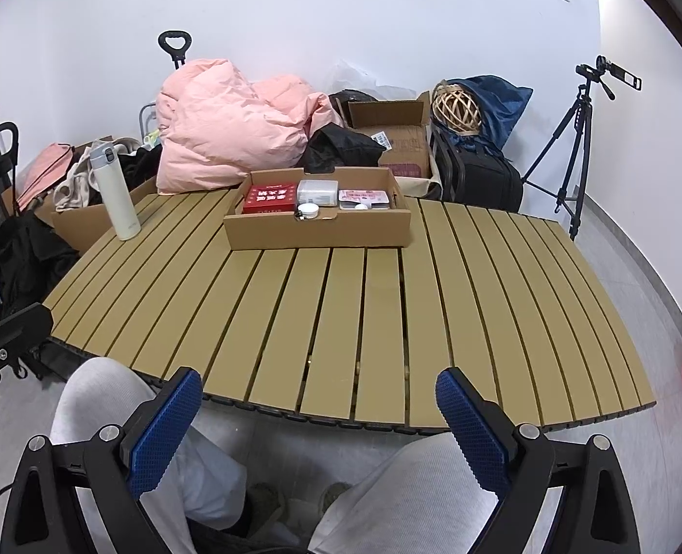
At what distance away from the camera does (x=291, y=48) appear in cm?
84.8

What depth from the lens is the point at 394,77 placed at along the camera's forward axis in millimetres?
892

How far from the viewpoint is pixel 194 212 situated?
609mm

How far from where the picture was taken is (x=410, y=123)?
0.721m

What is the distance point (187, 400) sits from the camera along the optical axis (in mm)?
91

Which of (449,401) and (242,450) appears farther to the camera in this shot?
(242,450)

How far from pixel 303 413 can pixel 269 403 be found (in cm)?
3.8

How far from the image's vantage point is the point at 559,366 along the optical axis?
1.046 ft

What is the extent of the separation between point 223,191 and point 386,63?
0.743m

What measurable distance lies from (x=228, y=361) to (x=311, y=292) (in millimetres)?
152

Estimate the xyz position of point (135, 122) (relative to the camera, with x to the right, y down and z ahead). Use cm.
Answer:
(-93.7, -73.6, 100.8)

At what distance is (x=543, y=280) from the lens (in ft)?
1.470

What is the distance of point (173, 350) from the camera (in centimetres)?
33.2

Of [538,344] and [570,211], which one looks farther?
[570,211]

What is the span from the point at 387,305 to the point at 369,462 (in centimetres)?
48.6

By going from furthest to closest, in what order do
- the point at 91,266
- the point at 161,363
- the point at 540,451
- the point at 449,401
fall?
the point at 91,266, the point at 161,363, the point at 449,401, the point at 540,451

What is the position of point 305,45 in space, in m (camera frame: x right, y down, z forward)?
(-0.111, -0.841, 0.841)

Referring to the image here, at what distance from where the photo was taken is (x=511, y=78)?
815 mm

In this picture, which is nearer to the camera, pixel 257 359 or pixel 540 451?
pixel 540 451

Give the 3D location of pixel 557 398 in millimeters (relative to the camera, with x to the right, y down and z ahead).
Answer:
(278, 149, 281)

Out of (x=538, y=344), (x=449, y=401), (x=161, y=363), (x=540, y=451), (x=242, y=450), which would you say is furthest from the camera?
(x=242, y=450)

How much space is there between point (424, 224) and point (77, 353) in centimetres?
65.8

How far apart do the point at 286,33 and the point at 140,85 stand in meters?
0.701
